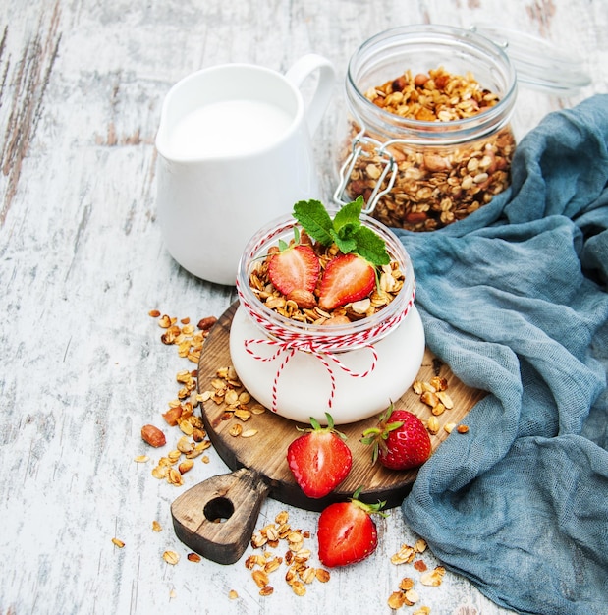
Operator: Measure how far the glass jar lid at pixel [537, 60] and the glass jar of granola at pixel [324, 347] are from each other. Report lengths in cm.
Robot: Straight line: 29.1 cm.
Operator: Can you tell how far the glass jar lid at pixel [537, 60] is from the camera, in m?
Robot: 0.868 m from the camera.
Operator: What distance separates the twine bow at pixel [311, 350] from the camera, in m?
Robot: About 0.685 m.
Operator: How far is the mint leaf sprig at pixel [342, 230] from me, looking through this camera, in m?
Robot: 0.704 m.
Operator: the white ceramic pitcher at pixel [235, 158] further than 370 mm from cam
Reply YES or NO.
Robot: YES
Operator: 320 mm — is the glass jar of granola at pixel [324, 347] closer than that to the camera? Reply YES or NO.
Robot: NO
